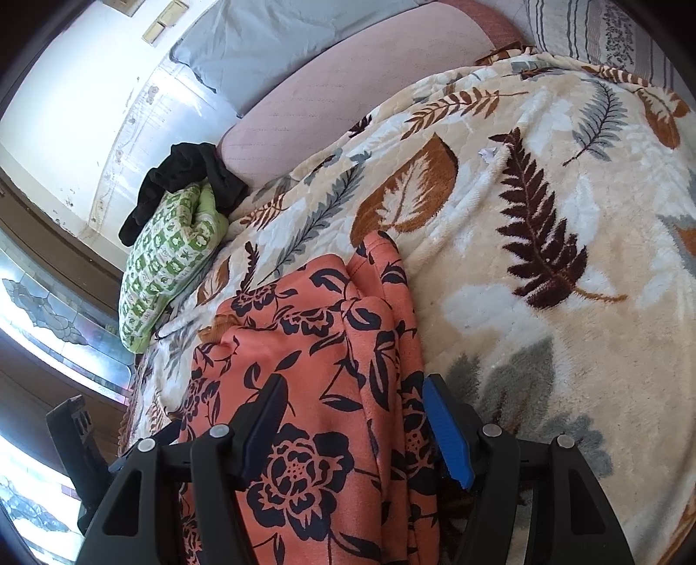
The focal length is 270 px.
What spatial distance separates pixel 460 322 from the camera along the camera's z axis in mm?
159

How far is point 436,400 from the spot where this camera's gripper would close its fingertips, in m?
0.04

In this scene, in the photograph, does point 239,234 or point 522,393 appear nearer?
point 522,393

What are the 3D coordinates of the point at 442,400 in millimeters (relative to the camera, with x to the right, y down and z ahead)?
(34, 35, 93)

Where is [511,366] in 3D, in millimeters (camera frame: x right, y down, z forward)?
(86, 33, 124)

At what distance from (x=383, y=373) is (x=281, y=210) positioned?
41.2 centimetres

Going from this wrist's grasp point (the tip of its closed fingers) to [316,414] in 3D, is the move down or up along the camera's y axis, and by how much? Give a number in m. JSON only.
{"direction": "down", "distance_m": 0.021}

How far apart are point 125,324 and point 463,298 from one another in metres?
0.79

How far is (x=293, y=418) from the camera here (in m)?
0.14

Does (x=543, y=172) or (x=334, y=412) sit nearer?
(x=334, y=412)

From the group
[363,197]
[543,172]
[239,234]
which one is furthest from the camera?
[239,234]

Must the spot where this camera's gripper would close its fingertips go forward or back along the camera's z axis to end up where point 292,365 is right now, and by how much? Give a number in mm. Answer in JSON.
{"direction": "forward", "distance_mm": 41}

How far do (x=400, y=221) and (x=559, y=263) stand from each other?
0.510ft

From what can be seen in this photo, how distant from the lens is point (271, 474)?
129 millimetres

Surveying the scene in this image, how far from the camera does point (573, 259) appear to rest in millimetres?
126

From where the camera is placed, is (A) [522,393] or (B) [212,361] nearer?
(A) [522,393]

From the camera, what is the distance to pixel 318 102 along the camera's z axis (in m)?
0.40

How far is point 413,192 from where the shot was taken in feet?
0.84

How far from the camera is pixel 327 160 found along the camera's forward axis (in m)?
0.43

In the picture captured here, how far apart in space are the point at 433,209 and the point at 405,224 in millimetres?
31

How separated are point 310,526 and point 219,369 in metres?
0.18

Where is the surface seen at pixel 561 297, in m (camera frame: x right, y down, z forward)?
(0.123, -0.005, 0.123)

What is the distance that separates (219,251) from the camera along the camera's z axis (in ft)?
1.81

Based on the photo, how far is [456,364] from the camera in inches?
5.76

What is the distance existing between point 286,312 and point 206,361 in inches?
4.35

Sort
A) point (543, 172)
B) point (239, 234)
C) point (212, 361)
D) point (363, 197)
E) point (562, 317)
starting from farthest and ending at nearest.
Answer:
1. point (239, 234)
2. point (363, 197)
3. point (212, 361)
4. point (543, 172)
5. point (562, 317)

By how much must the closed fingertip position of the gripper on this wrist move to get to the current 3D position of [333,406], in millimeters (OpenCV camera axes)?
(-11, 15, 2)
